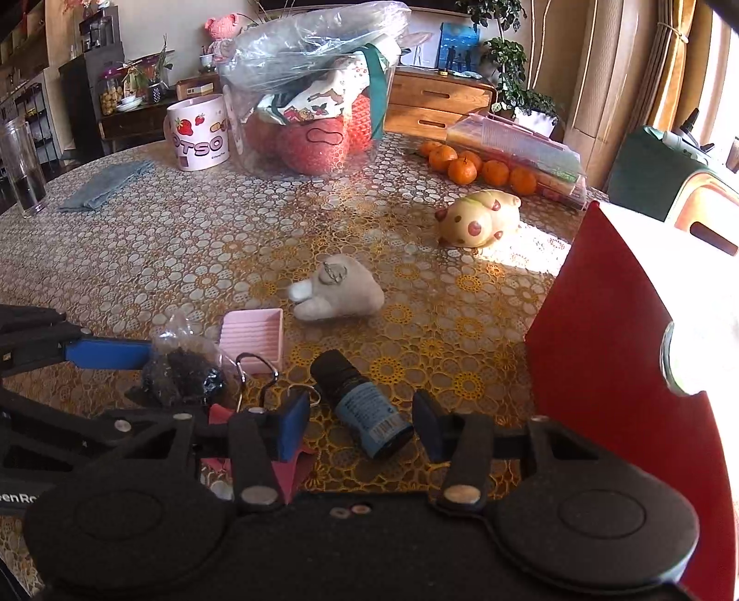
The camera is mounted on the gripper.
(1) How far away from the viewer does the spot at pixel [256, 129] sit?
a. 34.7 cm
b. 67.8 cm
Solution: a
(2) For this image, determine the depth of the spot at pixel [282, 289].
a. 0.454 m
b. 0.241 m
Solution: b
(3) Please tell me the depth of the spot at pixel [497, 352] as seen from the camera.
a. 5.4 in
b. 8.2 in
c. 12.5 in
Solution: b
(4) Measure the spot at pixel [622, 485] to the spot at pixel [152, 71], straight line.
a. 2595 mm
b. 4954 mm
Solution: a
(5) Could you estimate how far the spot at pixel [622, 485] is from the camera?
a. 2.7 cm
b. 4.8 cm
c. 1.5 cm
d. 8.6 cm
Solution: b
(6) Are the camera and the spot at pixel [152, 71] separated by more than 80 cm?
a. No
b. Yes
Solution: b
